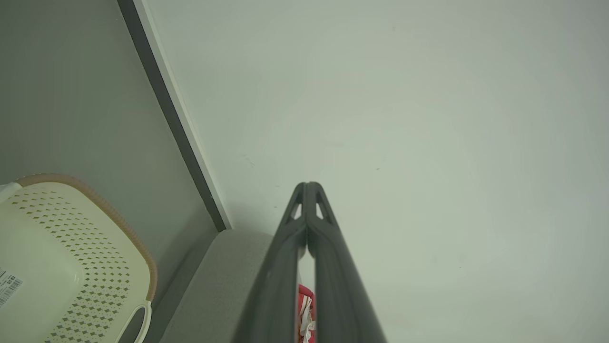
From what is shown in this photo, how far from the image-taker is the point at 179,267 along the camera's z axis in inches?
26.68

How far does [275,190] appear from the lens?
28.26 inches

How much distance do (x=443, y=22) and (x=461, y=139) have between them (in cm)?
24.4

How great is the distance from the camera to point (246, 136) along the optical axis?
0.625 metres

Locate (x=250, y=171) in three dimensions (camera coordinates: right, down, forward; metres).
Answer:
(-0.168, -0.030, 0.685)

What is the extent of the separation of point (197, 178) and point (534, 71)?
855 mm

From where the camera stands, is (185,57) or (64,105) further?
(185,57)

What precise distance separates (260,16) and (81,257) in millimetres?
566

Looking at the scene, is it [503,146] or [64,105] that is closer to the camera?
[64,105]

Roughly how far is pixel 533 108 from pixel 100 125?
91.1cm

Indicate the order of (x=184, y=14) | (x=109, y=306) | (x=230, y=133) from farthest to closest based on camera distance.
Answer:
(x=230, y=133)
(x=184, y=14)
(x=109, y=306)

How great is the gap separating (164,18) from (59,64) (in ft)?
0.724

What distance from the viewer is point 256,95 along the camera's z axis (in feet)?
1.857

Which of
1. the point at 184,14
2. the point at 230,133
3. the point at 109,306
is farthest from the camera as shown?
the point at 230,133

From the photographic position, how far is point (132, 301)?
0.384 m

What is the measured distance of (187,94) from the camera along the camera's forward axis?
565mm

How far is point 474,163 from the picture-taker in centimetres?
52.5

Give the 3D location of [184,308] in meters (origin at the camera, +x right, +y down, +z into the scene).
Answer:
(-0.300, 0.311, 0.544)

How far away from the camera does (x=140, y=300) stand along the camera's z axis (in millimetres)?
389

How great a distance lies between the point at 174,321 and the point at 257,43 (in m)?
0.671

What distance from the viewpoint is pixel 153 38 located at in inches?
19.49

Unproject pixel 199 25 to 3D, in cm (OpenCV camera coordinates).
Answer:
(-23.5, -34.1, 48.5)

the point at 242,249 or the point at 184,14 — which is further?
the point at 242,249
